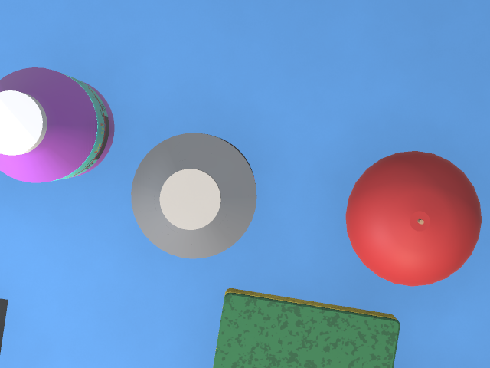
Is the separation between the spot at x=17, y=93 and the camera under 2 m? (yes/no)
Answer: Yes.
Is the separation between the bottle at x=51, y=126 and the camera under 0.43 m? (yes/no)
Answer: No.
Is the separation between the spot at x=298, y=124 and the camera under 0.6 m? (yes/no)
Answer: No.
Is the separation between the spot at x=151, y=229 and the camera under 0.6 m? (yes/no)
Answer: No.
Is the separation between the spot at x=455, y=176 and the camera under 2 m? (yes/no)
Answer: Yes.
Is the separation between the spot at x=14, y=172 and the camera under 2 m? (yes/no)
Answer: Yes.
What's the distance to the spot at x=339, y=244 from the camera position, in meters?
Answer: 1.003 m.
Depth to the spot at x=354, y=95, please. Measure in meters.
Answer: 1.001 m.
